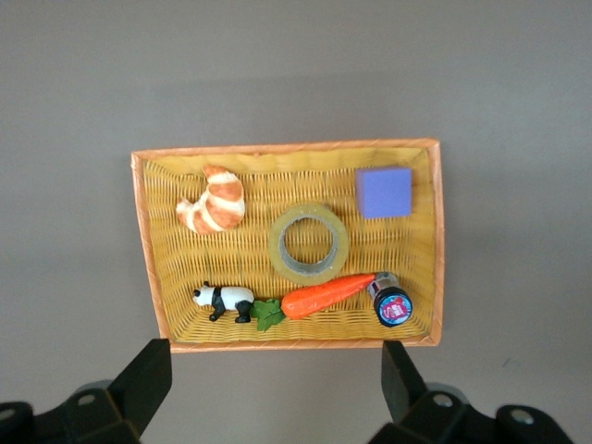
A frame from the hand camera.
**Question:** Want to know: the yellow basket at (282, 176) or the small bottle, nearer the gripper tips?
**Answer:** small bottle

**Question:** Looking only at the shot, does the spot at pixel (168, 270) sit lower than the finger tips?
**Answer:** no

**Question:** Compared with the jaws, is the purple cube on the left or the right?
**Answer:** right

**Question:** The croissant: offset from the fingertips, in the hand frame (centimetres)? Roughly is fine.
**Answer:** 10 left, 6 up, 32 forward

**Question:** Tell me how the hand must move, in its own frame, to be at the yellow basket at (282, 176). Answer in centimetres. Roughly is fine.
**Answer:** 1 left, 10 up, 36 forward

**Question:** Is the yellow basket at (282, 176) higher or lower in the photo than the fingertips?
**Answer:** higher

